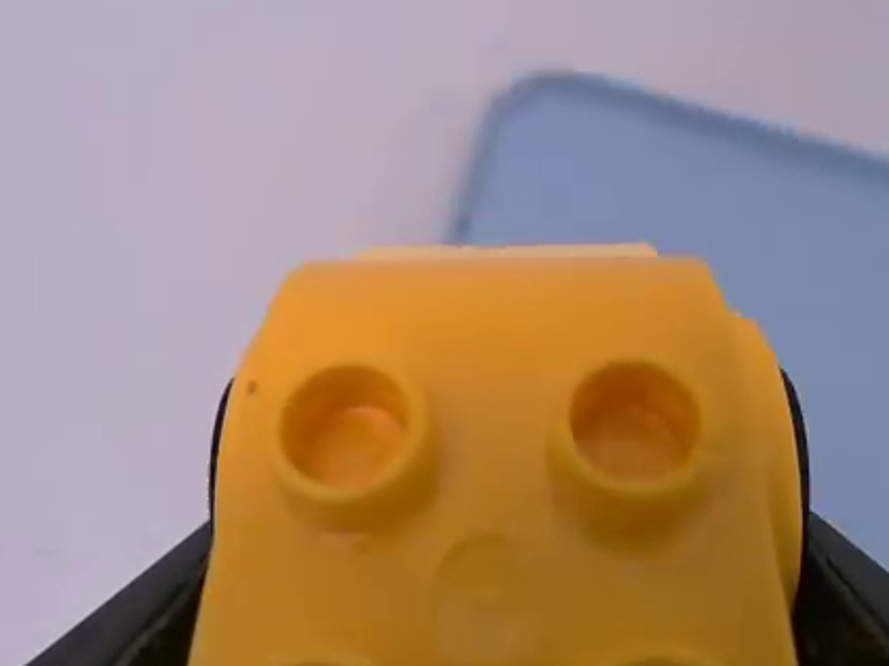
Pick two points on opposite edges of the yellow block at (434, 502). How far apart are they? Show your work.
True size ≈ 5.0 cm
Edges: (215, 502), (799, 502)
Size in pixels = 799 - 215 = 584 px
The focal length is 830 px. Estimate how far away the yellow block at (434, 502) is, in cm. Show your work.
Depth = focal length * true size / size in pixels = 830 * 5.0 / 584 = 7.1 cm
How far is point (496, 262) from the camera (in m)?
0.08
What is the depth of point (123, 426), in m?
0.24
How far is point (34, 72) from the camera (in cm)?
29.7
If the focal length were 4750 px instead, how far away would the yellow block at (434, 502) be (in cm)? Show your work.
Depth = focal length * true size / size in pixels = 4750 * 5.0 / 584 = 40.7 cm
